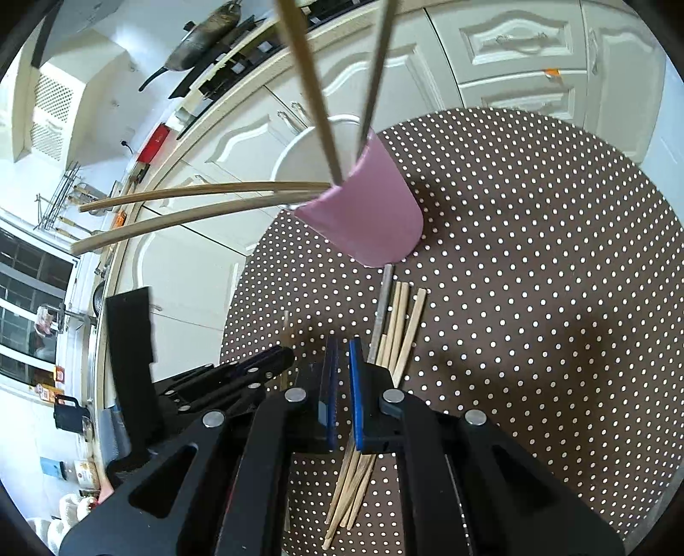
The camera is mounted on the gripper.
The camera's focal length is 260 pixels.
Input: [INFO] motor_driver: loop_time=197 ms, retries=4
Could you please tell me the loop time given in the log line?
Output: The loop time is 197 ms.
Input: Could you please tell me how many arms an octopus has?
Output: Eight arms
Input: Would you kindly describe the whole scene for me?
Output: The view looks down at a tilted angle on a kitchen with cream cabinets, a stove and a window along the left side. A round table with a dark, white-dotted covering fills much of the view, with a pink cup containing long sticks and more thin sticks lying beside it. Black mechanical parts reach in from the bottom of the picture.
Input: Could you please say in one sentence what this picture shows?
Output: A black robotic gripper is over a round table with a dark polka-dot covering, where there are a pink cup and several thin wooden sticks in a kitchen.
Input: From the camera's point of view, is pixel (477,380) or pixel (269,165) farther away?
Output: I'd go with pixel (269,165).
Input: how far away is pixel (174,259) from the camera in this shot
Report lengths in centimeters. No need to be exact.
Output: About 100 cm from the camera.
Input: How far from pixel (477,380) is the dotted tablecloth at (534,265), in centimeters? No need to be exact.
Output: roughly 10 cm
Input: What is the distance between the camera and the dotted tablecloth at (534,265), in centimeters? No need to be exact.
Output: Its depth is about 16 cm.
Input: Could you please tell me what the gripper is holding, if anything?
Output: The gripper does not appear to be holding anything.
